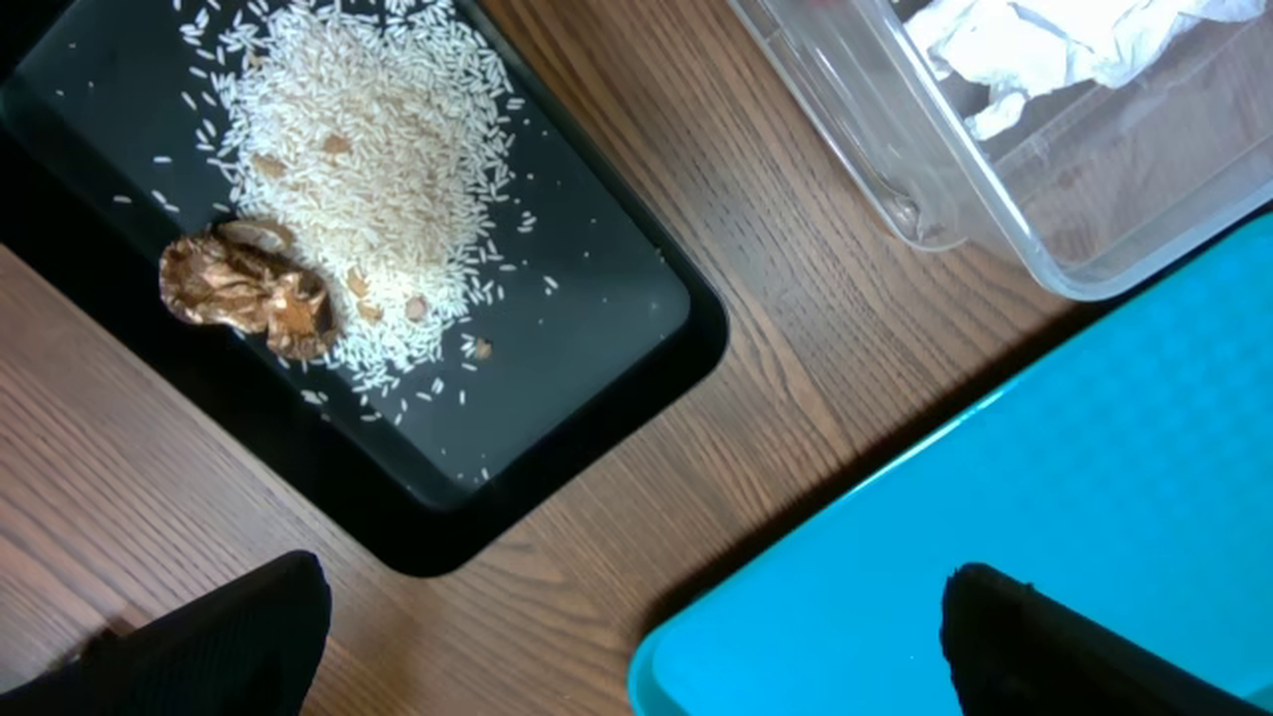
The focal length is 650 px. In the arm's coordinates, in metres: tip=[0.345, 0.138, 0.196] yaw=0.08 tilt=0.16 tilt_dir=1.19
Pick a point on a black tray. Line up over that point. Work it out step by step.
Black tray: pixel (607, 347)
Where the gripper would land: (606, 295)
Error right in the picture ≈ 0.000 m
Error up in the picture ≈ -0.024 m
Picture right, in the arm's axes = (cos(yaw), sin(yaw)) = (cos(0.08), sin(0.08)) = (0.997, 0.080)
Picture up, in the arm's axes = (-sin(yaw), cos(yaw)) = (-0.080, 0.997)
Move = error right × picture right + error up × picture up = 0.000 × (0.997, 0.080) + (-0.024) × (-0.080, 0.997) = (0.002, -0.024) m
Goal = tip + move = (0.345, 0.138) + (0.002, -0.024) = (0.347, 0.114) m
Distance to move = √(0.002² + (-0.024)²) = 0.024 m
Lined up to begin with (within 0.02 m)? 0.024 ≥ 0.02, so no
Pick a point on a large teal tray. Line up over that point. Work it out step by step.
Large teal tray: pixel (1089, 486)
Where the gripper would land: (606, 295)
Error right in the picture ≈ 0.251 m
Error up in the picture ≈ -0.101 m
Picture right, in the arm's axes = (cos(yaw), sin(yaw)) = (cos(0.08), sin(0.08)) = (0.997, 0.080)
Picture up, in the arm's axes = (-sin(yaw), cos(yaw)) = (-0.080, 0.997)
Move = error right × picture right + error up × picture up = 0.251 × (0.997, 0.080) + (-0.101) × (-0.080, 0.997) = (0.258, -0.081) m
Goal = tip + move = (0.345, 0.138) + (0.258, -0.081) = (0.603, 0.057) m
Distance to move = √(0.258² + (-0.081)²) = 0.270 m
Lined up to begin with (within 0.02 m)? 0.270 ≥ 0.02, so no
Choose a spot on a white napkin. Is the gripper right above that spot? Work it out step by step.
White napkin: pixel (1023, 46)
Where the gripper would land: (606, 295)
Error right in the picture ≈ 0.147 m
Error up in the picture ≈ 0.099 m
Picture right, in the arm's axes = (cos(yaw), sin(yaw)) = (cos(0.08), sin(0.08)) = (0.997, 0.080)
Picture up, in the arm's axes = (-sin(yaw), cos(yaw)) = (-0.080, 0.997)
Move = error right × picture right + error up × picture up = 0.147 × (0.997, 0.080) + 0.099 × (-0.080, 0.997) = (0.139, 0.110) m
Goal = tip + move = (0.345, 0.138) + (0.139, 0.110) = (0.484, 0.248) m
Distance to move = √(0.139² + 0.110²) = 0.177 m
Lined up (within 0.02 m)? 0.177 ≥ 0.02, so no
